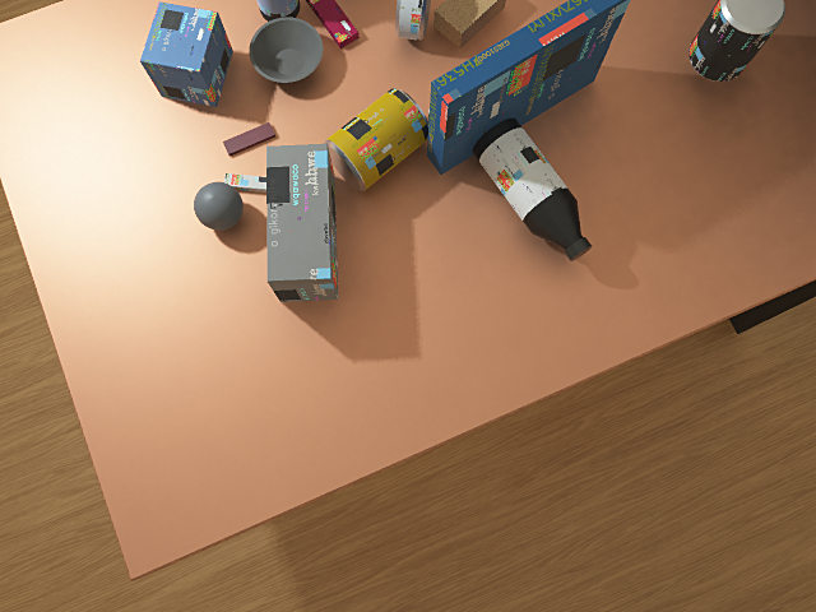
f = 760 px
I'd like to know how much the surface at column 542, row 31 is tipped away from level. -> 0°
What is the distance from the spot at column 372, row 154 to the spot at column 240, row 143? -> 18 centimeters
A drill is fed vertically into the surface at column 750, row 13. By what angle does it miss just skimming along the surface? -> 90°
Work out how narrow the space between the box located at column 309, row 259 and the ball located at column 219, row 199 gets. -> 4 centimeters
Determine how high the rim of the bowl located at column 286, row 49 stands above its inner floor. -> 3 centimeters
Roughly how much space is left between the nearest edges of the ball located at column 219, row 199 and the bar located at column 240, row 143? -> 5 centimeters
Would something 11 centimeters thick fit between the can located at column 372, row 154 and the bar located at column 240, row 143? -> no
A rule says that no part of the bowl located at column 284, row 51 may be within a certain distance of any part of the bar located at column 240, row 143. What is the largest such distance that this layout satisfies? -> 5 centimeters
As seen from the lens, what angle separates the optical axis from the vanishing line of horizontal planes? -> 76°
